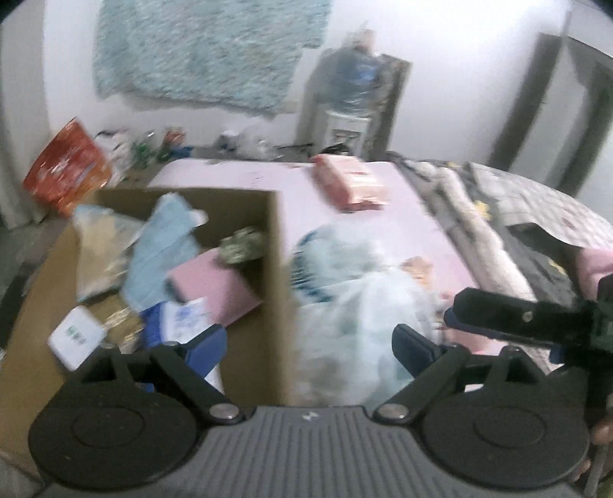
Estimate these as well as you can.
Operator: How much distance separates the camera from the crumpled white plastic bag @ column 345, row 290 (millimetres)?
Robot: approx. 285 millimetres
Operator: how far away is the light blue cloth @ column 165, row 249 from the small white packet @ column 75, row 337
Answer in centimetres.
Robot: approx. 15.8 centimetres
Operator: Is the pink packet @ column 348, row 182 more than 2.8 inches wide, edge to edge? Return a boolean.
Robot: true
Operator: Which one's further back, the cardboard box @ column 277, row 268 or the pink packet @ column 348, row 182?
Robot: the pink packet
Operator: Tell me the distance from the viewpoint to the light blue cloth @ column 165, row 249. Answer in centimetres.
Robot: approx. 32.7 centimetres
